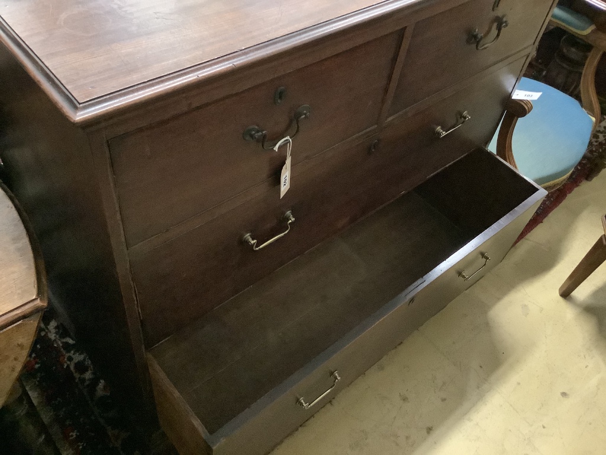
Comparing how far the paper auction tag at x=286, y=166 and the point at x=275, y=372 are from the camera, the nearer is the paper auction tag at x=286, y=166.
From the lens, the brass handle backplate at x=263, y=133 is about 3.8 ft away.
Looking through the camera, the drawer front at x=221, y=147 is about 3.7 ft away.
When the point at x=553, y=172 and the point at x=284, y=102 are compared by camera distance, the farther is the point at x=553, y=172.
